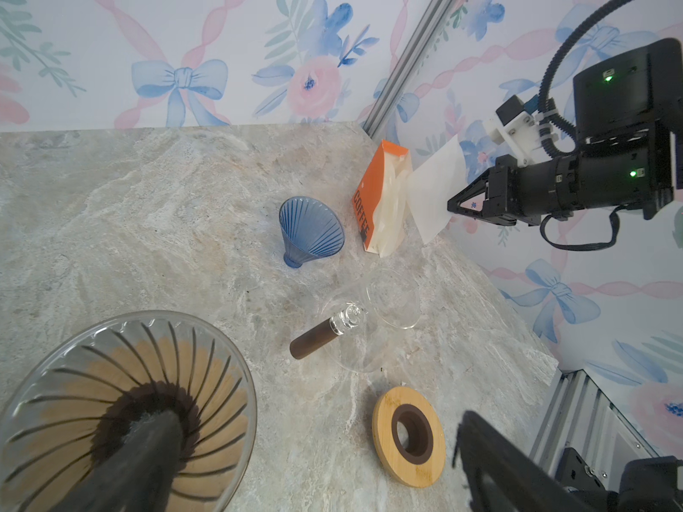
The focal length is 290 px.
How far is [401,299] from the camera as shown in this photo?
19.73 inches

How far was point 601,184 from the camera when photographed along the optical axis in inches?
11.89

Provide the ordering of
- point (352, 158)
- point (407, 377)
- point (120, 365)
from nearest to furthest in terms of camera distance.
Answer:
point (120, 365)
point (407, 377)
point (352, 158)

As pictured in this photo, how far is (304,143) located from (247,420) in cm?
56.1

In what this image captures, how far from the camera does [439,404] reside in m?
0.423

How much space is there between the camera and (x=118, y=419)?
169 millimetres

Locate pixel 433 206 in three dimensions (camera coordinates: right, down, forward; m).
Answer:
(0.142, -0.072, 0.462)

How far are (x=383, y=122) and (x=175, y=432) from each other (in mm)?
838

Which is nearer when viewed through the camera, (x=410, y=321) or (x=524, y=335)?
(x=410, y=321)

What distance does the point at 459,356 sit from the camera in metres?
0.494

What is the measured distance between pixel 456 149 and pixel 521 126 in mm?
82

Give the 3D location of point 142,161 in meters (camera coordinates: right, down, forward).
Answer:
(-0.294, -0.129, 0.402)

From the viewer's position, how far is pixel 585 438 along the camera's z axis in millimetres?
530

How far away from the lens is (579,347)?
0.635 m

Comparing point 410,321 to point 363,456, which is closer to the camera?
point 363,456

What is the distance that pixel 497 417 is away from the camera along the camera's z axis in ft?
1.513

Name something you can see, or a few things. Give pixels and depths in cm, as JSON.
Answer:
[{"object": "coffee filter", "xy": [435, 190], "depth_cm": 45.8}]

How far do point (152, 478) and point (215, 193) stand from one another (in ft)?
1.370
